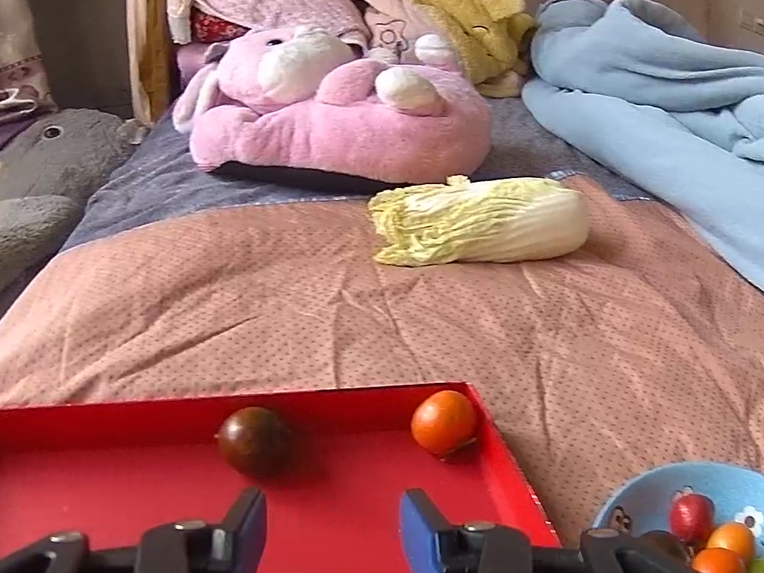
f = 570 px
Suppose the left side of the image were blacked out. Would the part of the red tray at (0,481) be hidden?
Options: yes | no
yes
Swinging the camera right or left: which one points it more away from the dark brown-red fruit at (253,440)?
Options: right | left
right
